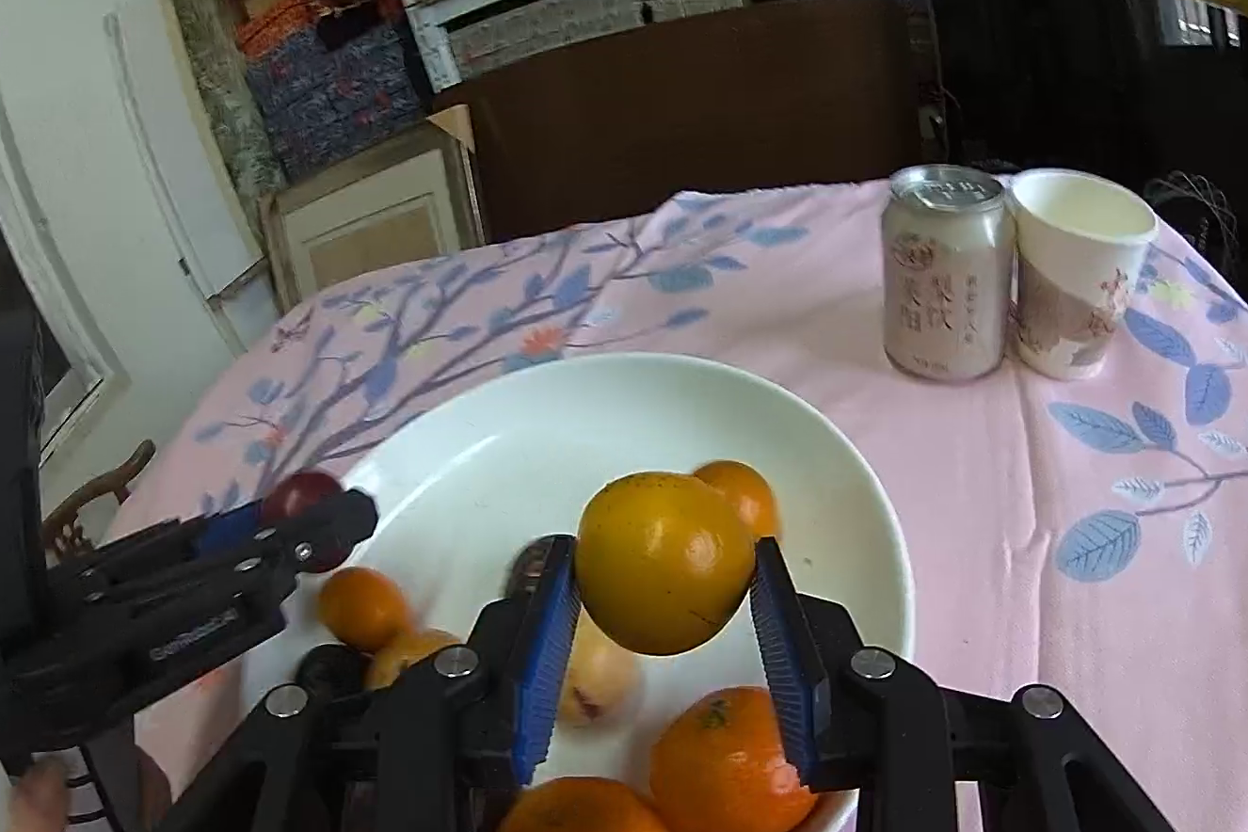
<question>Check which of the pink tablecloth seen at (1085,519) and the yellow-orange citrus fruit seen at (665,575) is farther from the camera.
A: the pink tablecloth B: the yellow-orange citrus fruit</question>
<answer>A</answer>
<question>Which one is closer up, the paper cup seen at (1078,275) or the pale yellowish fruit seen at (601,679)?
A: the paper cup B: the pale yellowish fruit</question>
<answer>B</answer>
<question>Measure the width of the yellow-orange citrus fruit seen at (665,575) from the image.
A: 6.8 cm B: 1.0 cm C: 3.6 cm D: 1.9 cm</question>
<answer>C</answer>
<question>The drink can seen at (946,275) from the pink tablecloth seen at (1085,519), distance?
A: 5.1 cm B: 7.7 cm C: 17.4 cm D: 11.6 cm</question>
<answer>D</answer>
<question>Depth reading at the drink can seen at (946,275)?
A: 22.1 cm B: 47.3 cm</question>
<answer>A</answer>
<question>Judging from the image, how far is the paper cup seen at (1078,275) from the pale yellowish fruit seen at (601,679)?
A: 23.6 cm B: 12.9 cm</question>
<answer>A</answer>
